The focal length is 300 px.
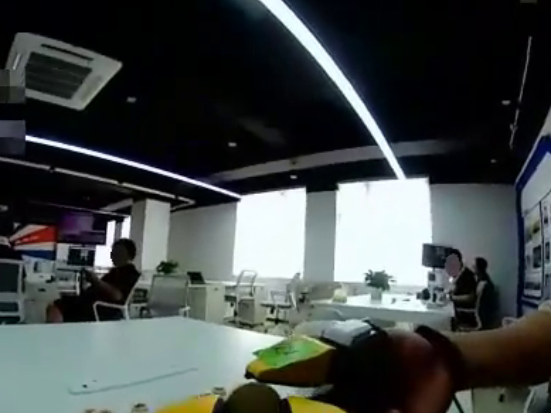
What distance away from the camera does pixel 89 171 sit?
180.32 inches

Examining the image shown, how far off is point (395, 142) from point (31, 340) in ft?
13.282

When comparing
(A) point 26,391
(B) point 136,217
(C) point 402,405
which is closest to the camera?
(C) point 402,405

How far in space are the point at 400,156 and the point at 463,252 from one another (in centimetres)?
169.3

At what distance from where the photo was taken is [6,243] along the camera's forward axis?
1.744 meters

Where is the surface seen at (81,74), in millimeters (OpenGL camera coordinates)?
(-1480, 1158, -1864)

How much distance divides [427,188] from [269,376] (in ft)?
15.969

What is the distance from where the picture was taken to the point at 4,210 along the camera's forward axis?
3.983 metres

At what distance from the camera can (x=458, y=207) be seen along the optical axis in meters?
4.006

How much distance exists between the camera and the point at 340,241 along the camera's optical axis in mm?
4899

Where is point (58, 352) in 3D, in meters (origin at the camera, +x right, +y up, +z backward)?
(-0.513, -0.326, -0.505)

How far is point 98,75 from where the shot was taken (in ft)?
6.371

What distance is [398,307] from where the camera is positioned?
208.7 cm

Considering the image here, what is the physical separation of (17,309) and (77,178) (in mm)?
3688

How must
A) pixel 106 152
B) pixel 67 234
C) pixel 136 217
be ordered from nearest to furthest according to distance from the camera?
pixel 67 234, pixel 106 152, pixel 136 217

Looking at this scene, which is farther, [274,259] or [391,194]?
[274,259]

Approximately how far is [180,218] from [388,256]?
15.029ft

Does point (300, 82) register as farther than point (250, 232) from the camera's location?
No

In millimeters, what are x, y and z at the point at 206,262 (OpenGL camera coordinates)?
(-1423, -1137, -5939)

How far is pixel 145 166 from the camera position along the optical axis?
4.295 meters

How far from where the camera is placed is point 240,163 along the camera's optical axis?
15.505 ft

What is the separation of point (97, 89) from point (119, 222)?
458.8cm

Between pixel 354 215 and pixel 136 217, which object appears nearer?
pixel 354 215
